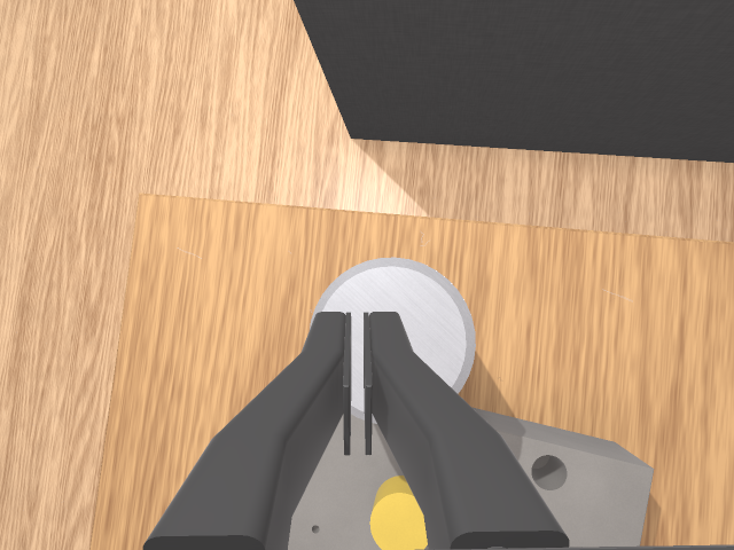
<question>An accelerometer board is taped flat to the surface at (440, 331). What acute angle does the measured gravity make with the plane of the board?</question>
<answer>90°</answer>
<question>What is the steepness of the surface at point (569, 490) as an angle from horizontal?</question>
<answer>0°</answer>
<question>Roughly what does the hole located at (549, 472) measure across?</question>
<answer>0.02 meters</answer>
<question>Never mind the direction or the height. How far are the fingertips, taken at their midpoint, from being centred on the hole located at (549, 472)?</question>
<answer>0.11 meters</answer>
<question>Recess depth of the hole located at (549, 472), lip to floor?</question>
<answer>0.03 meters</answer>
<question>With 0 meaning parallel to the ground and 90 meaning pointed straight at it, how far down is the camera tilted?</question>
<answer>82°</answer>
